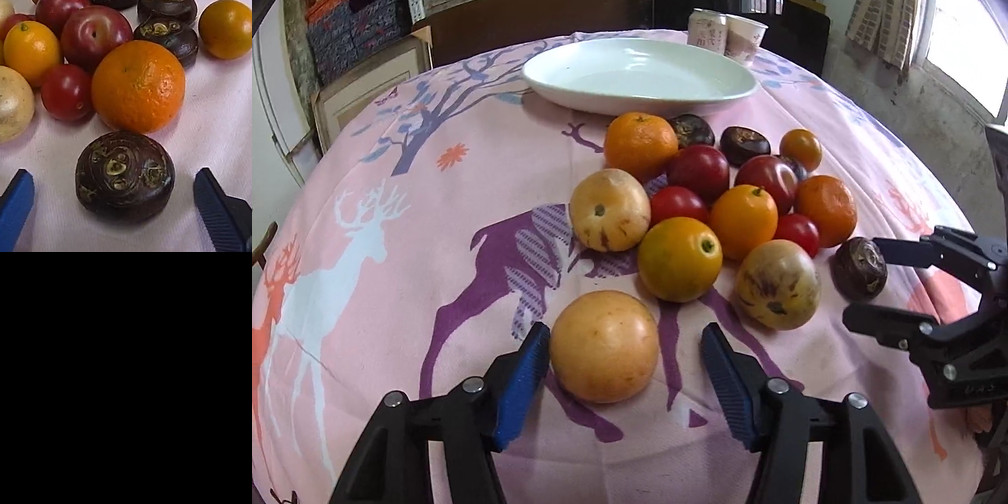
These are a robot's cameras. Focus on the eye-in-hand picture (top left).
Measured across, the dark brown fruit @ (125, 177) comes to 4.2 cm.
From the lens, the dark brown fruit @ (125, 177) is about 10.6 cm away.
